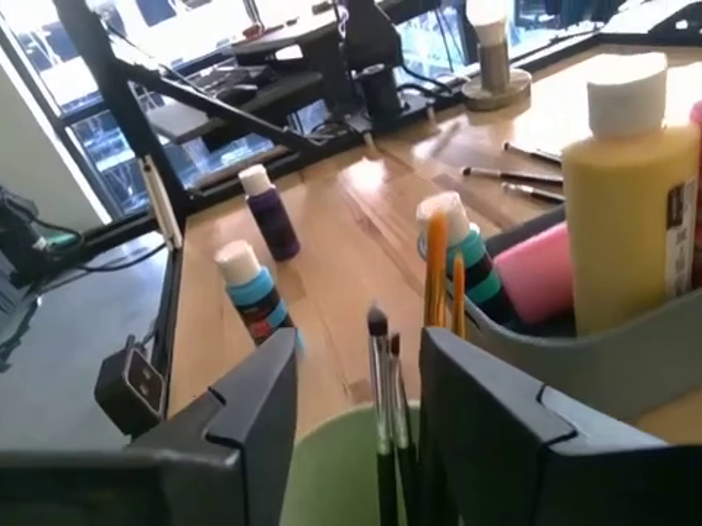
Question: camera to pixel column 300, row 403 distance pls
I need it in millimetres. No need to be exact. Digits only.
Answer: 326

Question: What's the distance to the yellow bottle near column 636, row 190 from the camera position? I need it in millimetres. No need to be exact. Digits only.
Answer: 193

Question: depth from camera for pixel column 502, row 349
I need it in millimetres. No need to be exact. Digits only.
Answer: 220

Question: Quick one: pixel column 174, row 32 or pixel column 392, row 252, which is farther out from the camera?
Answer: pixel column 174, row 32

